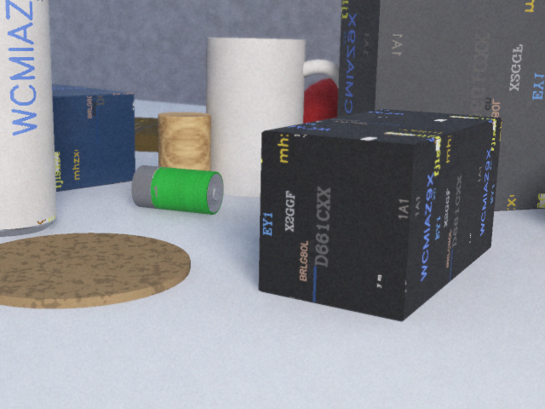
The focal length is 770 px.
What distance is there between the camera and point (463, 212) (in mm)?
346

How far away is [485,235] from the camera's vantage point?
0.387 metres

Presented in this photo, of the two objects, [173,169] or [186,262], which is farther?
[173,169]

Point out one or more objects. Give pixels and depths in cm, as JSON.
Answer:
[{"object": "mug", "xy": [254, 101], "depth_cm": 50.1}, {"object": "coaster", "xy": [88, 269], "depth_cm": 33.6}, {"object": "box", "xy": [375, 207], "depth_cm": 29.0}, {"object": "cylinder", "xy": [185, 140], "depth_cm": 50.0}]

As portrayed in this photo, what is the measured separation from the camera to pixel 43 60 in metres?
0.396

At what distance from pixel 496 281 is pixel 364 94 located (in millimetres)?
158

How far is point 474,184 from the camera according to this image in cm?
35.6

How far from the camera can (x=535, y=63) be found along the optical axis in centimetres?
47.2

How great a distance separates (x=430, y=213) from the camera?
304mm

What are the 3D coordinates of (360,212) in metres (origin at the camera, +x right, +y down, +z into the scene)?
(0.034, 0.003, 0.293)

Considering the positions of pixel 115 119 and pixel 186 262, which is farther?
pixel 115 119

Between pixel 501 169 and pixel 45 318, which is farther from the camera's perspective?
pixel 501 169

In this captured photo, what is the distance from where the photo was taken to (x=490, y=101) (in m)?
0.468

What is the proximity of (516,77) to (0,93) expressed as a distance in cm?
29.9

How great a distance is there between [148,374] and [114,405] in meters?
0.022

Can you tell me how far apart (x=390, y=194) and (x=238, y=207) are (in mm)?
207

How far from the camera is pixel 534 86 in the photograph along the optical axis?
1.560 feet

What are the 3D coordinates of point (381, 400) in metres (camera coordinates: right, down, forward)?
(0.033, 0.059, 0.230)
